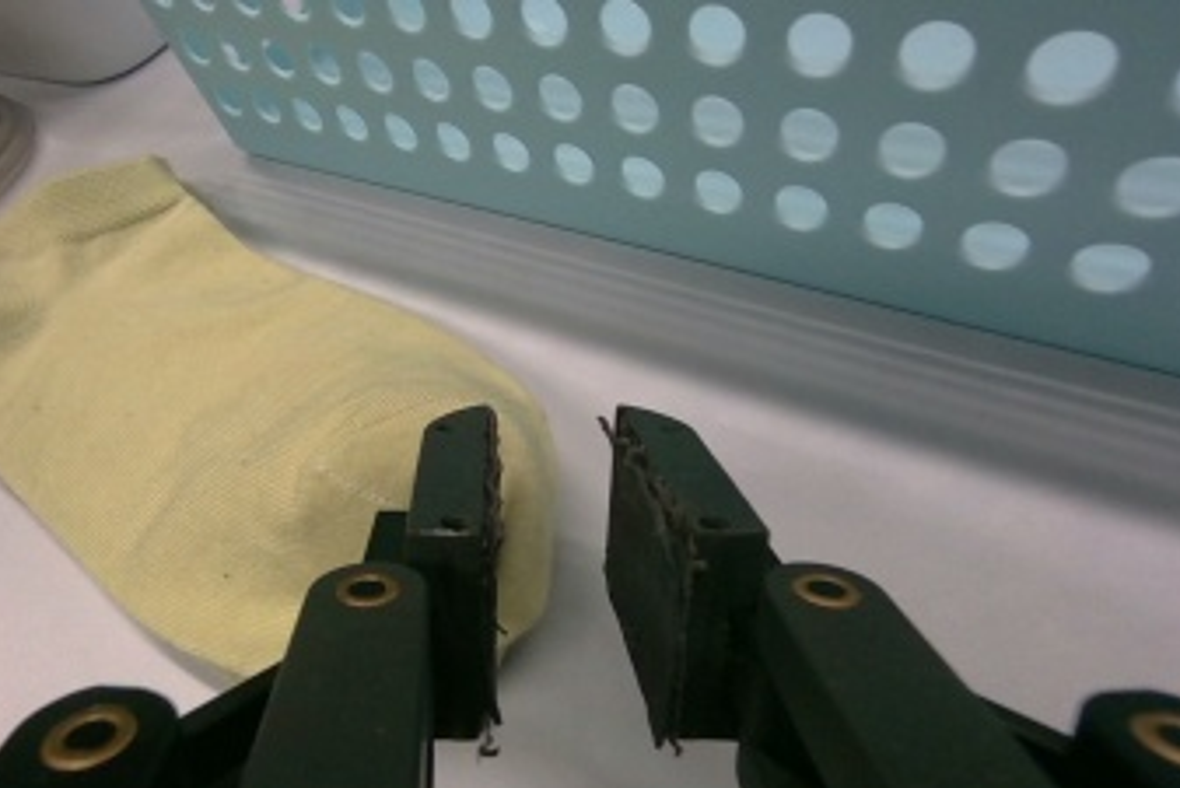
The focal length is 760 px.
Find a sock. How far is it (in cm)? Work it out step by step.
Pixel: (152, 404)
Edge pixels: (105, 588), (293, 268)
Apparent span = sqrt((293 - 105)**2 + (588 - 268)**2) = 371 px
Actual span ~ 8.2 cm
Depth = focal length * actual span / apparent span = 760 * 8.2 / 371 = 16.8 cm
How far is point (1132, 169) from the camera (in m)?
0.099
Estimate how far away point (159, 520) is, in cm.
14.2
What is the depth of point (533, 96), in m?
0.144
